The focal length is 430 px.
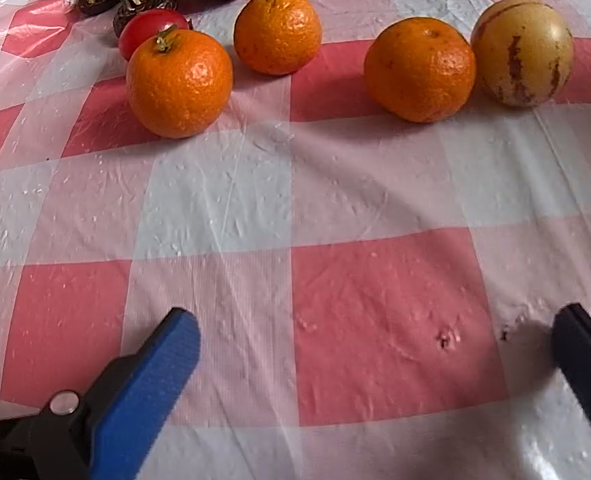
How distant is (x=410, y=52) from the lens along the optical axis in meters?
0.13

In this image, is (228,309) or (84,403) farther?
(228,309)

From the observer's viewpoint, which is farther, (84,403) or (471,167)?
(471,167)

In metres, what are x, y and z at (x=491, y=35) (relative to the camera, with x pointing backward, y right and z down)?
(-0.133, 0.071, -0.076)

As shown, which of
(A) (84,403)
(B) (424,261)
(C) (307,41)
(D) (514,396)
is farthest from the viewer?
(C) (307,41)

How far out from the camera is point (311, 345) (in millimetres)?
120

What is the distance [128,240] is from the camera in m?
0.15

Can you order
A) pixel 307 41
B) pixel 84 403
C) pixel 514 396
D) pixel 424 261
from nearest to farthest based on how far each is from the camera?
pixel 84 403 → pixel 514 396 → pixel 424 261 → pixel 307 41

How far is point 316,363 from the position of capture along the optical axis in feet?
0.38

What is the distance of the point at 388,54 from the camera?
0.14 meters

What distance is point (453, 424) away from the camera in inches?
3.96

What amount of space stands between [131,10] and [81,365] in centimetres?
19.3

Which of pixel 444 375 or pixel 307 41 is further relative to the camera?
pixel 307 41

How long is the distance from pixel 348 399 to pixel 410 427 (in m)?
0.02

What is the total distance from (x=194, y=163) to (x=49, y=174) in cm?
8.0

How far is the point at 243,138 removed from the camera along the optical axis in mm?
166

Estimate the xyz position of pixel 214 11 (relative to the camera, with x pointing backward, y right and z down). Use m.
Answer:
(-0.228, -0.054, -0.135)

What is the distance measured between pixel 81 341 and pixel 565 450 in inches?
6.06

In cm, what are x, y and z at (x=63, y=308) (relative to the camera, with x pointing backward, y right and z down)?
(-14.0, -8.7, 2.7)

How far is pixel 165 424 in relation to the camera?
11.4 centimetres

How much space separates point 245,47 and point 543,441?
181 millimetres

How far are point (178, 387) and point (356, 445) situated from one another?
50 millimetres

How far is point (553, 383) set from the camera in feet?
0.33
